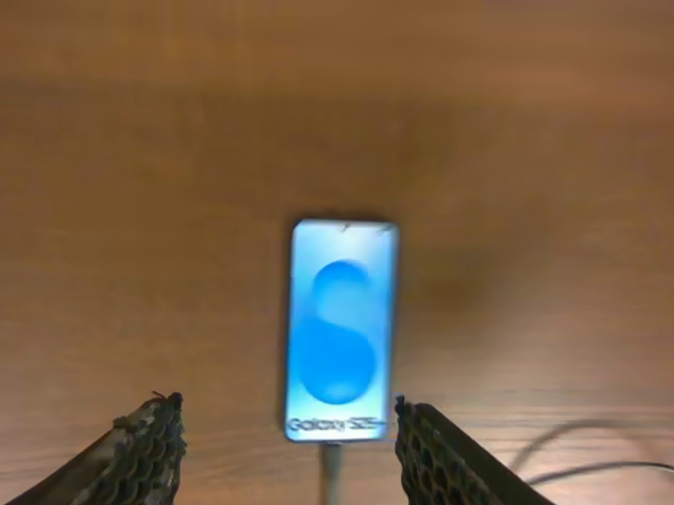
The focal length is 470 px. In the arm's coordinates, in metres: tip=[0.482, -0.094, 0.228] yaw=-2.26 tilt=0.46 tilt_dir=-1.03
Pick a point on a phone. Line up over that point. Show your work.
Phone: pixel (345, 251)
Where the gripper would land: (243, 301)
Offset right in the image ≈ 0.069 m
Offset up in the image ≈ 0.035 m
Image right, in the arm's axes = (cos(yaw), sin(yaw)) = (cos(-2.26), sin(-2.26)) = (-0.636, -0.772)
Image up, in the arm's axes = (-sin(yaw), cos(yaw)) = (0.772, -0.636)
Move = offset right × image right + offset up × image up = 0.069 × (-0.636, -0.772) + 0.035 × (0.772, -0.636) = (-0.017, -0.076) m
Goal = tip + move = (0.482, -0.094) + (-0.017, -0.076) = (0.465, -0.170) m
Distance to move = √((-0.017)² + (-0.076)²) = 0.078 m
Lined up already (within 0.02 m)? 0.078 ≥ 0.02, so no
